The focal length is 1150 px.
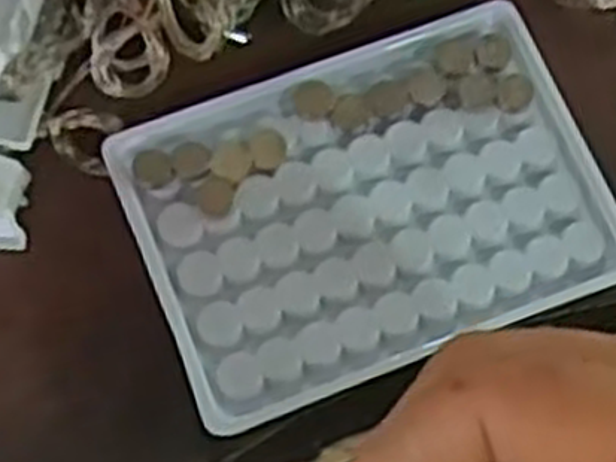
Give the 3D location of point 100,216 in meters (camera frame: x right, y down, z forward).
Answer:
(-0.061, -0.004, 0.340)

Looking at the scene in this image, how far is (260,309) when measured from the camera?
0.322 metres

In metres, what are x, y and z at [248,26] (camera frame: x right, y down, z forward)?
(-0.018, -0.062, 0.353)

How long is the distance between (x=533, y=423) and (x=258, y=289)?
0.155 meters

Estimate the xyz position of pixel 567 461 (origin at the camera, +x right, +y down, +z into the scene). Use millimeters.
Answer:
(41, 36, 177)

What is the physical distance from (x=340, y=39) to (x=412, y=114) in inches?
1.52

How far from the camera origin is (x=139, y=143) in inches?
13.23

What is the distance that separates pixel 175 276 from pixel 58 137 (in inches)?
2.25

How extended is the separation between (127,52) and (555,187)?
0.134 meters

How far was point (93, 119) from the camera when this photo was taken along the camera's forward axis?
0.342 metres

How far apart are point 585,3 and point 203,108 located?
0.400ft

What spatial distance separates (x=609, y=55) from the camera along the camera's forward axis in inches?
14.00

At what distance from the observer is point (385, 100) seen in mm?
338

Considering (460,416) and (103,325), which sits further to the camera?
(103,325)

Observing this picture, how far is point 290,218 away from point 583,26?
0.111 meters

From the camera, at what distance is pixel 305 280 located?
1.065 ft

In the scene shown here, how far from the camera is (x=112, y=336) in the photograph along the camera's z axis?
1.074 feet

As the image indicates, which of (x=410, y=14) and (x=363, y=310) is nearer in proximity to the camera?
(x=363, y=310)

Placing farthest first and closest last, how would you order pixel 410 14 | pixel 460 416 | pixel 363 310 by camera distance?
1. pixel 410 14
2. pixel 363 310
3. pixel 460 416

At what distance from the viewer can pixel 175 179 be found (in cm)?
33.3

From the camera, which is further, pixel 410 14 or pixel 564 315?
pixel 410 14

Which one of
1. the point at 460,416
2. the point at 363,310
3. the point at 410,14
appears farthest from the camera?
the point at 410,14

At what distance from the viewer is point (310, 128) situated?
13.40 inches
